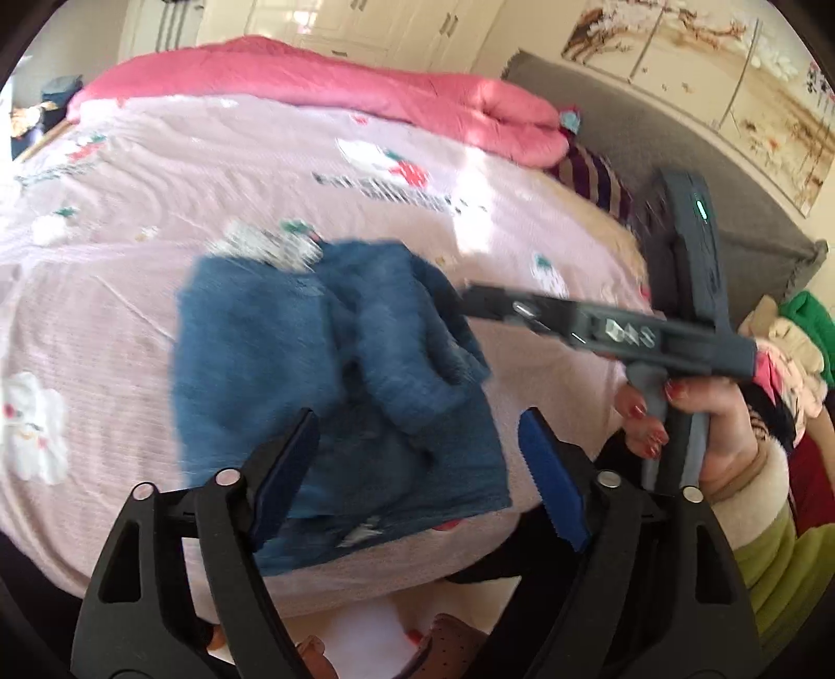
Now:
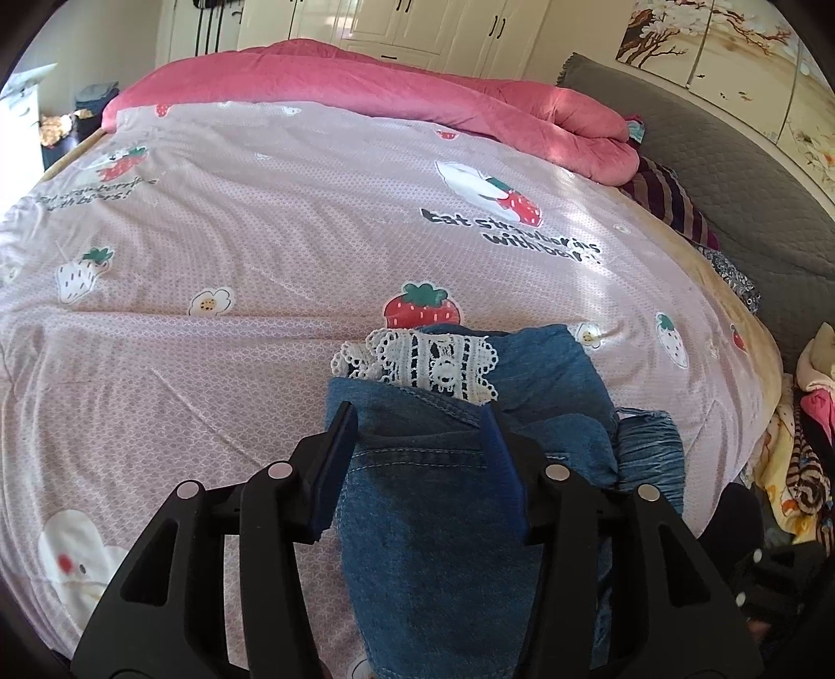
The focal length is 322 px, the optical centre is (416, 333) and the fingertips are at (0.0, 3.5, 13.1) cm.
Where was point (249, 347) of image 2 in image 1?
[162, 258]
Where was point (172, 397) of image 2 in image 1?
[106, 290]
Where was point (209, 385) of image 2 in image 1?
[132, 281]
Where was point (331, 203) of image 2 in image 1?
[240, 171]
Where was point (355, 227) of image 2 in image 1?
[254, 186]
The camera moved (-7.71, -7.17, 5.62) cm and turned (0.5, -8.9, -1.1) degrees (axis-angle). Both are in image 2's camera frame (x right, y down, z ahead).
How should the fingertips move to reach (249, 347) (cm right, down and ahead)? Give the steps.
Same point in image 1: (162, 258)
Lens distortion: too large to triangulate
Depth ≈ 17.5 cm
Right of the camera ≈ -10.1 cm
Down from the camera ≈ 0.8 cm
From the fingertips = (right, down, depth) - fingertips = (-10.1, 0.8, 17.5) - (0.0, 3.5, 13.1) = (-10.1, -2.7, 4.4) cm
Would closing now pinch that exact spot? no
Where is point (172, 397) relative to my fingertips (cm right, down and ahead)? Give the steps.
Same point in image 1: (106, 290)
Lens distortion: too large to triangulate
Depth ≈ 13.9 cm
Right of the camera ≈ -13.7 cm
Down from the camera ≈ 3.6 cm
From the fingertips = (right, down, depth) - fingertips = (-13.7, 3.6, 13.9) - (0.0, 3.5, 13.1) = (-13.7, 0.1, 0.8) cm
Would closing now pinch that exact spot? no
